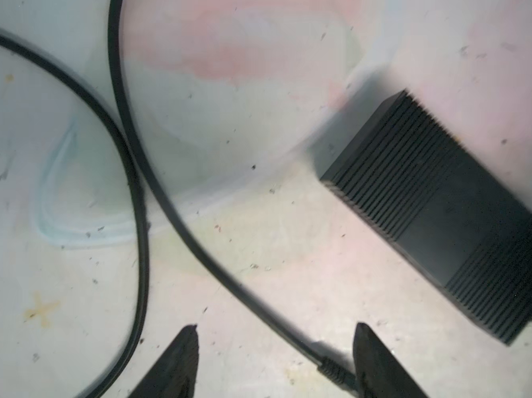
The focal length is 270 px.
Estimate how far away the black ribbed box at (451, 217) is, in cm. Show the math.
Real size ≈ 6.7 cm
Edge pixels: (409, 262), (491, 175)
Size in pixels = √((491 - 409)² + (262 - 175)²) = 120 px
Depth = focal length × real size / size in pixels = 270 × 6.7 / 120 = 15.1 cm
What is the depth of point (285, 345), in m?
0.182
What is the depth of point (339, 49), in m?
0.177
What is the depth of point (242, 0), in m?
0.173
